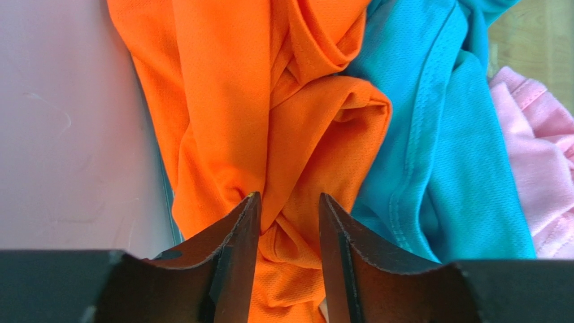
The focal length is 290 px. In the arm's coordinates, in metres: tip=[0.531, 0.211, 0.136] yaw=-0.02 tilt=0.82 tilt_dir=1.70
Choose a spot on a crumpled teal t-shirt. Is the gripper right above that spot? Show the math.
Crumpled teal t-shirt: pixel (431, 168)
Spot straight below the gripper: (291, 199)
Error right in the picture ≈ 0.068 m
Error up in the picture ≈ 0.018 m
Picture right, in the arm's axes = (cos(yaw), sin(yaw)) = (cos(-0.02), sin(-0.02)) = (1.000, -0.020)
Picture up, in the arm's axes = (-sin(yaw), cos(yaw)) = (0.020, 1.000)
Move = error right × picture right + error up × picture up = 0.068 × (1.000, -0.020) + 0.018 × (0.020, 1.000) = (0.068, 0.017) m
New position = tip + move = (0.531, 0.211) + (0.068, 0.017) = (0.599, 0.228) m
Distance to move = √(0.068² + 0.017²) = 0.070 m
Lined up (within 0.02 m)? 0.070 ≥ 0.02, so no
